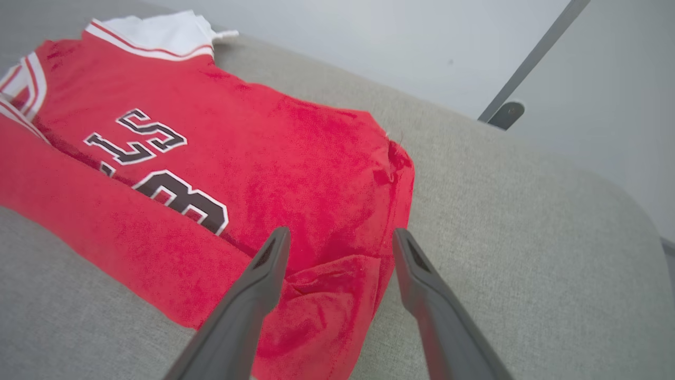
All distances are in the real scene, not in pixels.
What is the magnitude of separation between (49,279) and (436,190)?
32.6 centimetres

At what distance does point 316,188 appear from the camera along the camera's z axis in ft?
0.733

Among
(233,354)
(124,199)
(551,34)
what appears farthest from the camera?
(551,34)

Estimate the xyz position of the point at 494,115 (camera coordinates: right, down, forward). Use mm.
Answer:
(334, -200, 552)

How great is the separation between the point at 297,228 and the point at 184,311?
95 mm

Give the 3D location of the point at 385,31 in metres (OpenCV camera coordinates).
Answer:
(0.079, -0.298, 0.432)

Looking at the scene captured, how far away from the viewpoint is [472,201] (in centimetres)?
25.2

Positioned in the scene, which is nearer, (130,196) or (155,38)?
(130,196)

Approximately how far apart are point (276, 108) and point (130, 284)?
193 mm

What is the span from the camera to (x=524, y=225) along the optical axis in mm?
250

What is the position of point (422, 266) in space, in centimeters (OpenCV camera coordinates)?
(2.9, 2.0, 9.0)

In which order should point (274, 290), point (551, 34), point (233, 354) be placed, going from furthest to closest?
point (551, 34) > point (274, 290) > point (233, 354)

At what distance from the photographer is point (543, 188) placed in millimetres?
276

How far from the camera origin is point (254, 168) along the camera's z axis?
22.6cm

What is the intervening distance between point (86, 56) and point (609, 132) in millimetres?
818

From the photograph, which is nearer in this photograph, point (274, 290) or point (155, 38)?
point (274, 290)

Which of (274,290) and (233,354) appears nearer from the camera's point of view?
(233,354)

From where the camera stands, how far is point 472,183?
262 millimetres

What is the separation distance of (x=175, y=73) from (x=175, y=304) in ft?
0.765

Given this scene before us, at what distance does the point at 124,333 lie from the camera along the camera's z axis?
176 mm

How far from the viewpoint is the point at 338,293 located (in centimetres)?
18.2

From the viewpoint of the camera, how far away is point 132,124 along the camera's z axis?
9.18 inches

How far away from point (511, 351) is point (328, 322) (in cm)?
15.2
